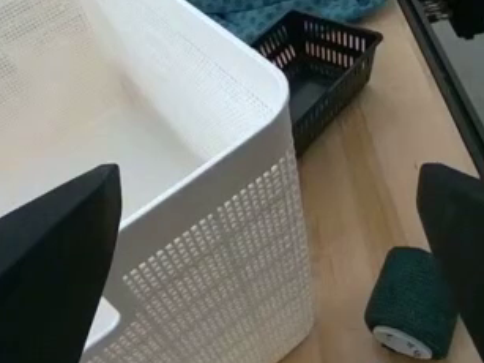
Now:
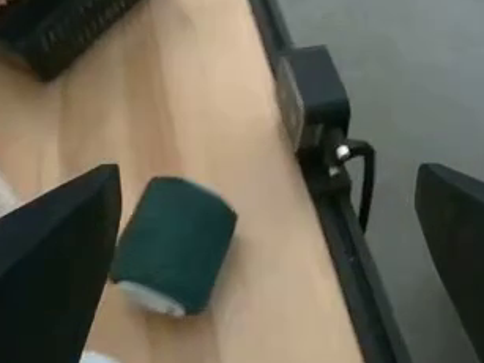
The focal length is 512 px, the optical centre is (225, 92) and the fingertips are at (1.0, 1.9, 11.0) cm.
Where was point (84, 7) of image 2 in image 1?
[318, 111]
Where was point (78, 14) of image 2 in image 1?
[314, 117]
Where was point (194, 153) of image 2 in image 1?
[415, 227]
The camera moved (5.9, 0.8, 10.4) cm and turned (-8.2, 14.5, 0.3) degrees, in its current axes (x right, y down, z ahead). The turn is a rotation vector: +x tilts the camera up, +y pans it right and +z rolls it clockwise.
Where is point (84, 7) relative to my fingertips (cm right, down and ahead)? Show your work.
In image 1: (318, 111)
Lens distortion: small
With the camera's turn undone = (318, 111) rotated by (8.2, -14.5, -0.3) degrees = (187, 37)
Disparity in x = 187 − 84 = 103 px
Pixels from centre = 187 − 225 = -38 px
Depth = (focal length × move right − pixels from centre × move ahead) / disparity = (512 × 5.9 − (-38) × 10.4) / 103 = (3020.8 − (-395.2)) / 103 = 3416 / 103 = 33.2 cm
Right of the camera = (x − centre x) × depth / focal length = (84 − 225) × 33.2 / 512 = -9.1 cm
Down from the camera = (y − centre y) × depth / focal length = (7 − 92) × 33.2 / 512 = -5.5 cm
Offset = (right, down, depth) − fingertips = (-9.1, -5.5, 33.2) − (1.0, 1.9, 11.0) = (-10.1, -7.4, 22.2) cm
Between the fingers? no
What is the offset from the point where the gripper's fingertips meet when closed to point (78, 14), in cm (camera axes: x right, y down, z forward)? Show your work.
In image 1: (314, 117)
Lens distortion: small
With the camera's turn undone = (314, 117) rotated by (8.2, -14.5, -0.3) degrees = (183, 43)
Disparity in x = 183 − 78 = 105 px
Pixels from centre = 183 − 225 = -42 px
Depth = (focal length × move right − pixels from centre × move ahead) / disparity = (512 × 5.9 − (-42) × 10.4) / 105 = (3020.8 − (-436.8)) / 105 = 3457.6 / 105 = 32.9 cm
Right of the camera = (x − centre x) × depth / focal length = (78 − 225) × 32.9 / 512 = -9.4 cm
Down from the camera = (y − centre y) × depth / focal length = (14 − 92) × 32.9 / 512 = -5.0 cm
Offset = (right, down, depth) − fingertips = (-9.4, -5.0, 32.9) − (1.0, 1.9, 11.0) = (-10.4, -6.9, 21.9) cm
Between the fingers? no
